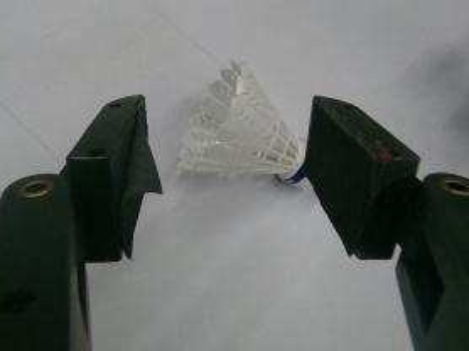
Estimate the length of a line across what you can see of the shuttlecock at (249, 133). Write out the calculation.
Physical span ~ 4.4 cm
Opposite edges: (244, 171), (257, 83)
Span in pixels = sqrt((257 - 244)**2 + (171 - 83)**2) = 89 px
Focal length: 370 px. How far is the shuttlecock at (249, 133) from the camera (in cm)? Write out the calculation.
Distance from the camera = focal length * physical span / span in pixels = 370 * 4.4 / 89 = 18.3 cm
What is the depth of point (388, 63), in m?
0.284
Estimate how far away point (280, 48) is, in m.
0.266
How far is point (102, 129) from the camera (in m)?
0.091
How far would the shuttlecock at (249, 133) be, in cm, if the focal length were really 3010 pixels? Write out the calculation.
Distance from the camera = focal length * physical span / span in pixels = 3010 * 4.4 / 89 = 148.8 cm
